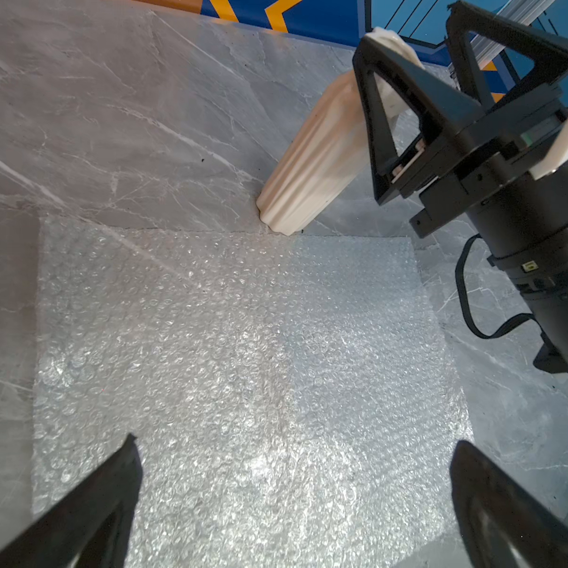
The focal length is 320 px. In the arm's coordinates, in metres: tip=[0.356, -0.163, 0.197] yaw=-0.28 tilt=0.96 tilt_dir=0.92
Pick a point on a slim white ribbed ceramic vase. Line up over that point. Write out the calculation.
Slim white ribbed ceramic vase: pixel (312, 166)
Going straight down, the gripper lands at: (194, 437)
Offset right in the image ≈ 0.055 m
Offset up in the image ≈ 0.194 m
Image right, in the arm's axes = (cos(yaw), sin(yaw)) = (cos(-0.28), sin(-0.28)) = (0.961, -0.276)
Image up, in the arm's axes = (-sin(yaw), cos(yaw)) = (0.276, 0.961)
Move = offset right × image right + offset up × image up = 0.055 × (0.961, -0.276) + 0.194 × (0.276, 0.961) = (0.106, 0.171) m
Target = tip + move = (0.356, -0.163) + (0.106, 0.171) = (0.462, 0.008) m
Length of the move = √(0.106² + 0.171²) = 0.201 m
Lined up to begin with (within 0.02 m)? 0.201 ≥ 0.02, so no
